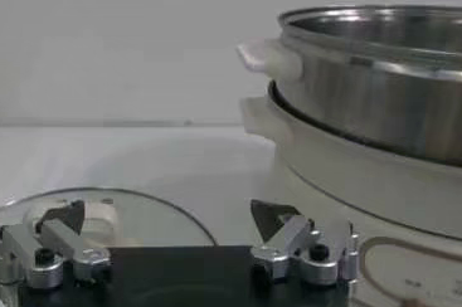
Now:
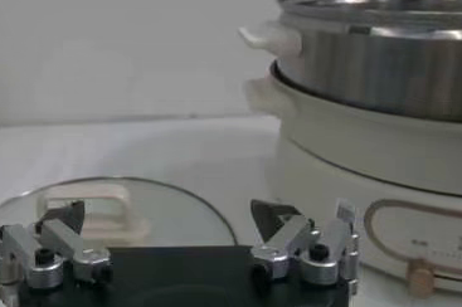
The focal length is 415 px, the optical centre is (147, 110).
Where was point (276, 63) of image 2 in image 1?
[274, 84]
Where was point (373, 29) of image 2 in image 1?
[375, 62]
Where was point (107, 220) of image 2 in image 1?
[93, 241]
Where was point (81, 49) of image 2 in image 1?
[76, 52]
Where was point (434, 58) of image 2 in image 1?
[437, 98]
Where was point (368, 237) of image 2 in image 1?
[360, 272]
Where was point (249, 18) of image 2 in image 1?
[250, 27]
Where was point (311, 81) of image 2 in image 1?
[310, 108]
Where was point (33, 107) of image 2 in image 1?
[26, 109]
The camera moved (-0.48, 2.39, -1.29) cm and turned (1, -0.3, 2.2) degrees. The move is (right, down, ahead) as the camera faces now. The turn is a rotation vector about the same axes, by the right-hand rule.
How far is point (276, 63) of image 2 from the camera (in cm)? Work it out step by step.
Same point in image 1: (274, 84)
Lens distortion: small
With the camera's turn undone = (274, 84) rotated by (-1, 0.3, -2.2) degrees = (275, 86)
Disparity in y = 86 - 63 = 23 px
Pixels from centre = 86 - 110 = -24 px
Depth = (focal length * move down - pixels from centre * move ahead) / disparity = (415 * 2.39 - (-24) * (-1.29)) / 23 = (991.85 - 30.96) / 23 = 960.89 / 23 = 41.8 cm
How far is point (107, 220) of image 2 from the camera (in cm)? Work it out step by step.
Same point in image 1: (93, 241)
Lens distortion: small
With the camera's turn undone = (93, 241) rotated by (-1, 0.3, -2.2) degrees = (100, 251)
Disparity in y = 251 - 220 = 31 px
Pixels from centre = 251 - 110 = 141 px
Depth = (focal length * move down - pixels from centre * move ahead) / disparity = (415 * 2.39 - 141 * (-1.29)) / 31 = (991.85 - (-181.89)) / 31 = 1173.74 / 31 = 37.9 cm
